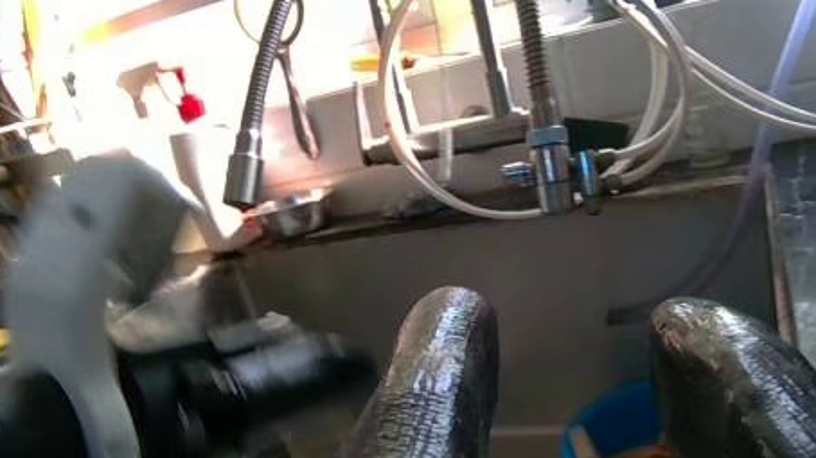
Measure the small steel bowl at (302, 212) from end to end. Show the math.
True size ~ 7.3 cm
Edges: (260, 224), (326, 207)
Size in the image = sqrt((326 - 260)**2 + (224 - 207)**2) = 68 px
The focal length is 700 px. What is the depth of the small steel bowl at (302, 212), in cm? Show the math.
Depth = focal length * true size / size in the image = 700 * 7.3 / 68 = 75.1 cm
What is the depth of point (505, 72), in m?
0.620
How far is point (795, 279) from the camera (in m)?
0.330
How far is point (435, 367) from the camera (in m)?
0.076
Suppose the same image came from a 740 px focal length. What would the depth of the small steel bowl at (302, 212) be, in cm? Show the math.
Depth = focal length * true size / size in the image = 740 * 7.3 / 68 = 79.4 cm
